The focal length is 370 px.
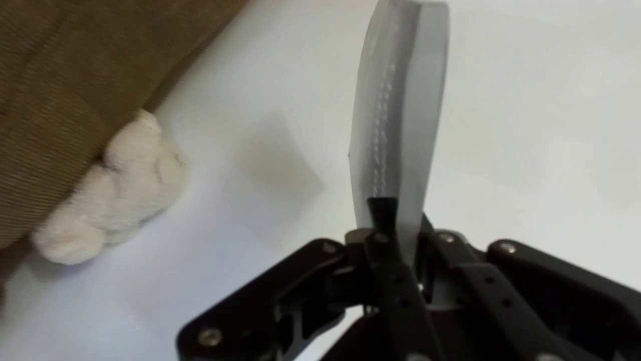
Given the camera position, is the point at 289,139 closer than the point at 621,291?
No

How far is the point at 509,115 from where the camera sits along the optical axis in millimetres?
419

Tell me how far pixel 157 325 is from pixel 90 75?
0.912ft

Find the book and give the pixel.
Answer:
(422, 101)

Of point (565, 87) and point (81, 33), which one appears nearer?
point (81, 33)

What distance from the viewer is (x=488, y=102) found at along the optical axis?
422mm

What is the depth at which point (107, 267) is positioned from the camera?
42.3 cm

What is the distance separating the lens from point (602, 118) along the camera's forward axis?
0.419 metres

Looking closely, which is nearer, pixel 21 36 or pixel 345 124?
pixel 21 36

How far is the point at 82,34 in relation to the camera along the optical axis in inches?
10.30

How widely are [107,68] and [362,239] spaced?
0.884ft

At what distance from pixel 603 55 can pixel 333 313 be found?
48.7cm

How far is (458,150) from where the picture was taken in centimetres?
41.2

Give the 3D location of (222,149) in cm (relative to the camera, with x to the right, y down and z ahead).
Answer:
(-12.6, -4.0, 45.7)

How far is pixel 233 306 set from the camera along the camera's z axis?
0.092 metres

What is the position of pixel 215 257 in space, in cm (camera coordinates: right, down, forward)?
(-12.8, 9.0, 43.5)

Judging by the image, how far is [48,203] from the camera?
0.322 m

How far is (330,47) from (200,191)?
0.243m
